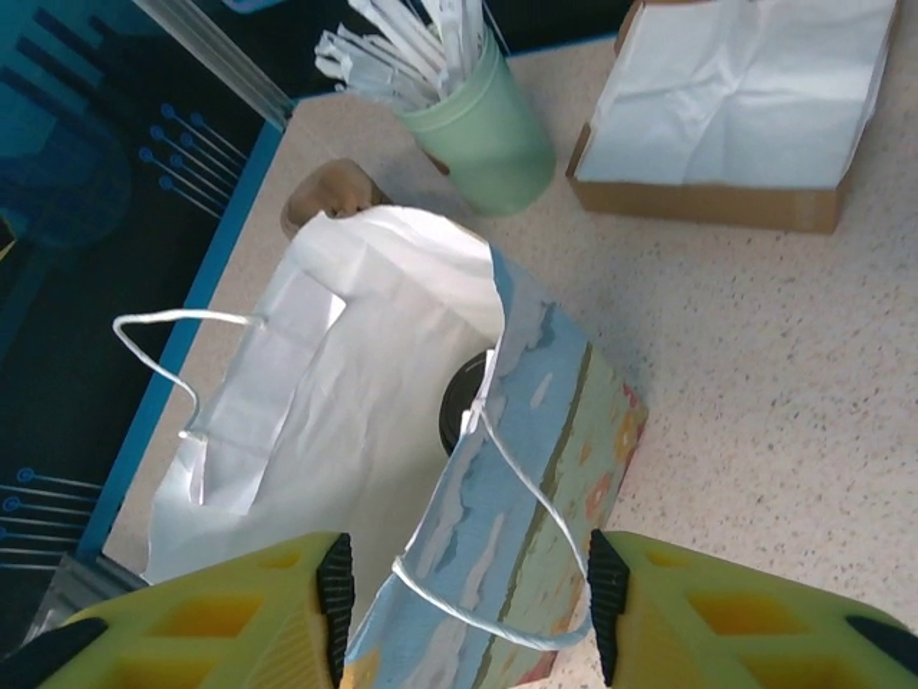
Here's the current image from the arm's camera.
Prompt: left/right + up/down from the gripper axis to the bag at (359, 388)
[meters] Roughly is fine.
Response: It's 0.07 m to the left and 0.11 m down.

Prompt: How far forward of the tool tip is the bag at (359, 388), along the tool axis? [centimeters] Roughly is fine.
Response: It's 24 cm.

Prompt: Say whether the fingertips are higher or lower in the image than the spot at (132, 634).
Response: In the image, the fingertips appear higher than the spot at (132, 634).

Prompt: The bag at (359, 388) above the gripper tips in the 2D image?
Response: Yes.

